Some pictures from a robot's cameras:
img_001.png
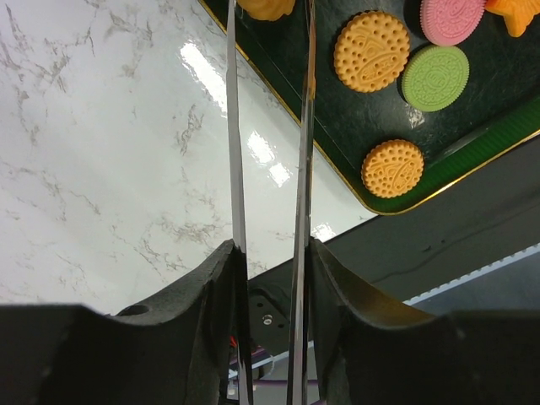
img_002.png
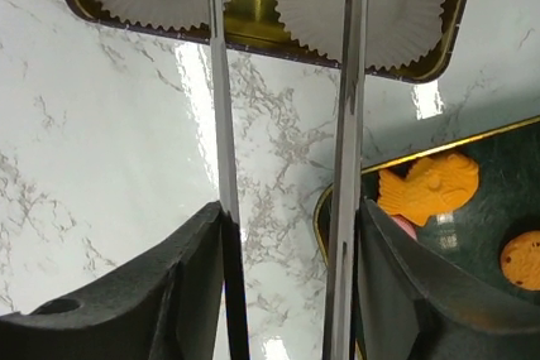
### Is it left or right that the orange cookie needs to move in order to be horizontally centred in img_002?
left

